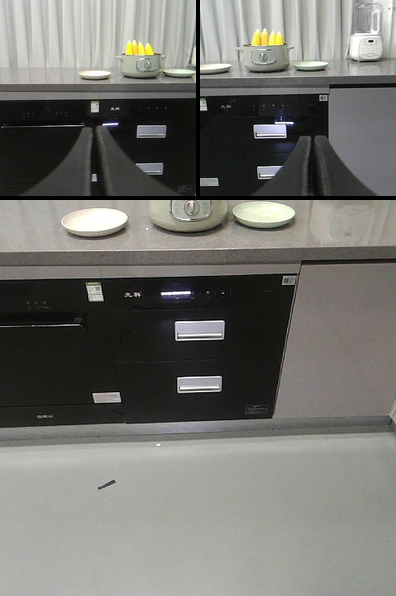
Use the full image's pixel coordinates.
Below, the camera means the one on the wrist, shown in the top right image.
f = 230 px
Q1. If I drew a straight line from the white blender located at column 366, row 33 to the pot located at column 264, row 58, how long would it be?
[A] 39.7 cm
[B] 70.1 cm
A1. B

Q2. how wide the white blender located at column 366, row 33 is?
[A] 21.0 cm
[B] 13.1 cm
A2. A

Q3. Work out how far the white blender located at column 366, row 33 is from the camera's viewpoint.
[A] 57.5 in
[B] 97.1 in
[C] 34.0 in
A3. A

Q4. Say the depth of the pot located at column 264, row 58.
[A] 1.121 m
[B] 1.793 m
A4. A

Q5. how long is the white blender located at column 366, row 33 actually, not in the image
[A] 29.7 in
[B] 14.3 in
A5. B

